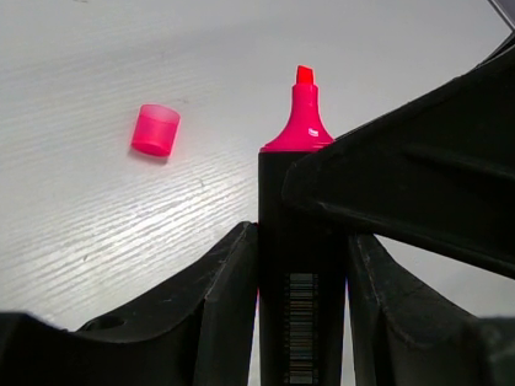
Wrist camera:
What distance separates the white barcode label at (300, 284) from the camera?
Options: 0.068 meters | 0.049 meters | 0.096 meters | 0.135 meters
=> 0.135 meters
Give me the fingertip distance to the pink-ended marker at (300, 252).
=> 0.015 meters.
